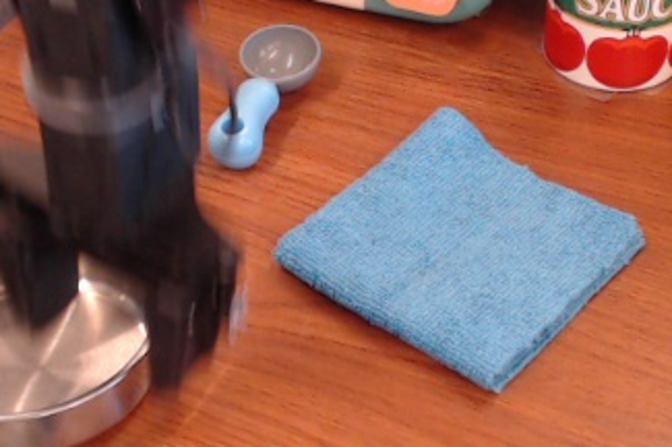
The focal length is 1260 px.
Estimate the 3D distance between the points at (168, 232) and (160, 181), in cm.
1.9
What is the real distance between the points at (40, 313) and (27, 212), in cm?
4.2
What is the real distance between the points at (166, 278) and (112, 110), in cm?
6.4
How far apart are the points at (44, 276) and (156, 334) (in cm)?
5.8
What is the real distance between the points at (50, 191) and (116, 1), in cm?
7.8
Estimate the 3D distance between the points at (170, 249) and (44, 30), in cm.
7.4
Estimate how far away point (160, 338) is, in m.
0.40
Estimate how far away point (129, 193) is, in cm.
37.7
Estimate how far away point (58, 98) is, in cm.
35.1
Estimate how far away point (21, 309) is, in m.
0.43
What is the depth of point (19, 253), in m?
0.41
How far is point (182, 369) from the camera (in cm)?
40.4
